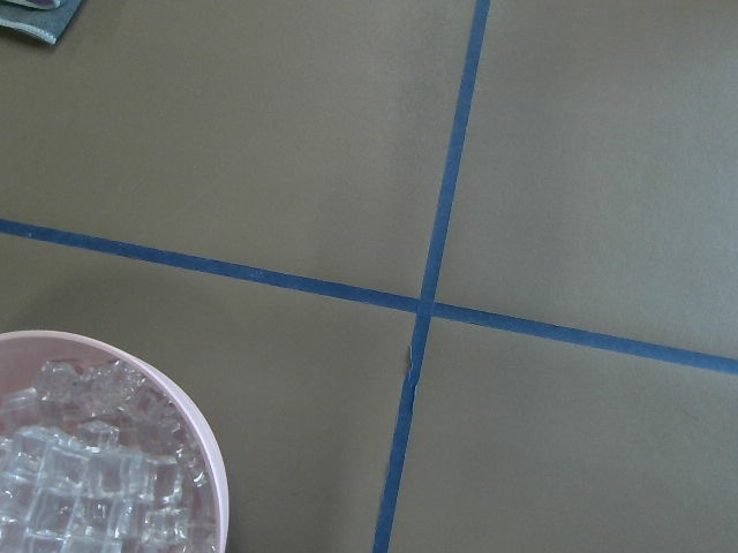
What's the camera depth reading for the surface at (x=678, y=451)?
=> 35.2 cm
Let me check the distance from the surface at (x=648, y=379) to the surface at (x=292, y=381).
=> 24.1 cm
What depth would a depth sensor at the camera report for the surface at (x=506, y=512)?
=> 35.0 cm
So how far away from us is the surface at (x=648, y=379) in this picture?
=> 35.9 cm
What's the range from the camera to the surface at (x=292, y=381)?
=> 36.5 cm
